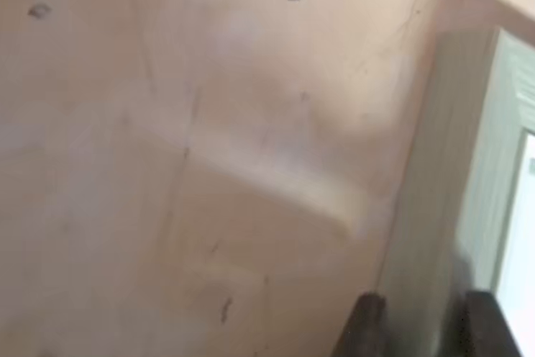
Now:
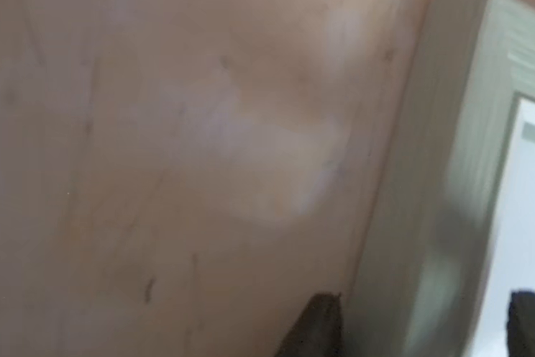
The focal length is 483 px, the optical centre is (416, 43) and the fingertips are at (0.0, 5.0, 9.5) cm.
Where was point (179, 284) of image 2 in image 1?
[251, 305]
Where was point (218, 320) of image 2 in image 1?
[281, 343]
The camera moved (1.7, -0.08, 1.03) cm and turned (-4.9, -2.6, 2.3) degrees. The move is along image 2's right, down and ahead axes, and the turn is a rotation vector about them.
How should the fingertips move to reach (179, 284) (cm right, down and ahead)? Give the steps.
Match in image 1: (251, 305)
Lens distortion: small
With the camera's turn undone = (251, 305) rotated by (4.9, 2.6, -2.3) degrees = (291, 256)
Parallax in x = 291 - 179 = 112 px
Pixels from centre = 291 - 416 = -125 px
Depth = (focal length × move right - pixels from centre × move ahead) / parallax = (483 × 1.7 - (-125) × 1.03) / 112 = (821.1 - (-128.75)) / 112 = 949.85 / 112 = 8.5 cm
Right of the camera ≈ -4.2 cm
Down from the camera ≈ 4.0 cm
Offset = (right, down, depth) - fingertips = (-4.2, 4.0, 8.5) - (0.0, 5.0, 9.5) = (-4.2, -1.0, -1.0) cm
Between the fingers? maybe
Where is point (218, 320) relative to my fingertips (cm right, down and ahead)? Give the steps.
Match in image 1: (281, 343)
Lens distortion: small
With the camera's turn undone = (281, 343) rotated by (4.9, 2.6, -2.3) degrees = (321, 290)
Parallax in x = 321 - 218 = 103 px
Pixels from centre = 321 - 416 = -95 px
Depth = (focal length × move right - pixels from centre × move ahead) / parallax = (483 × 1.7 - (-95) × 1.03) / 103 = (821.1 - (-97.85)) / 103 = 918.95 / 103 = 8.9 cm
Right of the camera ≈ -3.7 cm
Down from the camera ≈ 4.8 cm
Offset = (right, down, depth) - fingertips = (-3.7, 4.8, 8.9) - (0.0, 5.0, 9.5) = (-3.7, -0.2, -0.6) cm
Between the fingers? maybe
